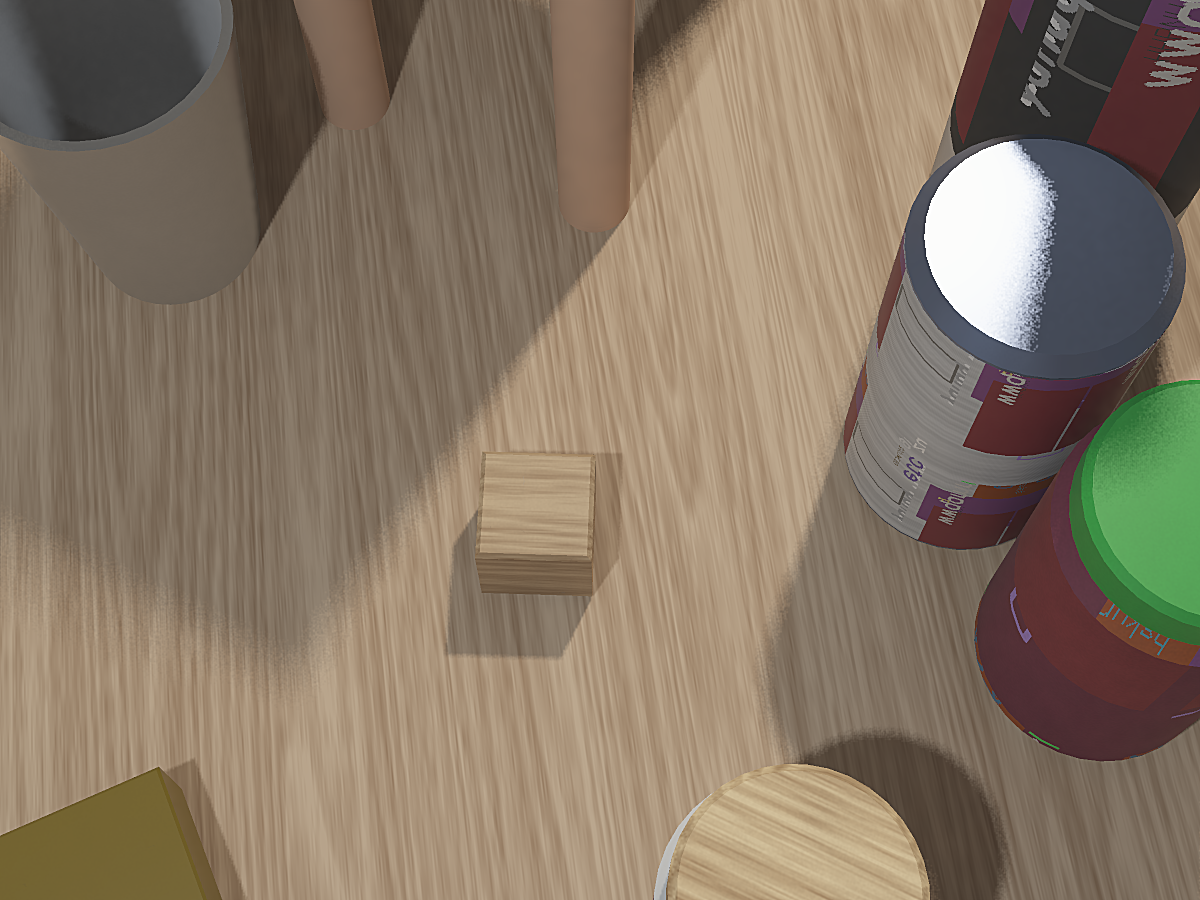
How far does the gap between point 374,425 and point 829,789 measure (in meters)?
0.202

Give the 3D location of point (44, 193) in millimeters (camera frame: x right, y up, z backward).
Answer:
(-152, 70, -476)

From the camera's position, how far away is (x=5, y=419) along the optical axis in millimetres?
524

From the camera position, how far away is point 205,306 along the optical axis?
0.539 m

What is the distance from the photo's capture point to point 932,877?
47.0 centimetres

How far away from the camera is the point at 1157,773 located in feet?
1.578

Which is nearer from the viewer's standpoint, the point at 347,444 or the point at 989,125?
the point at 989,125

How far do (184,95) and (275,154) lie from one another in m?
0.042

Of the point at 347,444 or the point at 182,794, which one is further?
the point at 347,444

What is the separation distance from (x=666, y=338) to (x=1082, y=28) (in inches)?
6.39

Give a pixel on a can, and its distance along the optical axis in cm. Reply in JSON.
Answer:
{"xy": [1007, 333], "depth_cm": 39.8}

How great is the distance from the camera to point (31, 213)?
0.552m

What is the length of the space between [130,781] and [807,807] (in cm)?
18.2

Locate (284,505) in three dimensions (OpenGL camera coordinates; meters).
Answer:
(-0.093, -0.016, -0.513)

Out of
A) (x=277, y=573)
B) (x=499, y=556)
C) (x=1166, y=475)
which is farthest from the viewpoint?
(x=277, y=573)

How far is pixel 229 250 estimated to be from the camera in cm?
52.5

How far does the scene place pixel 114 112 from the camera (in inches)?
20.82

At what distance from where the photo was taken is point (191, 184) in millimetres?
476
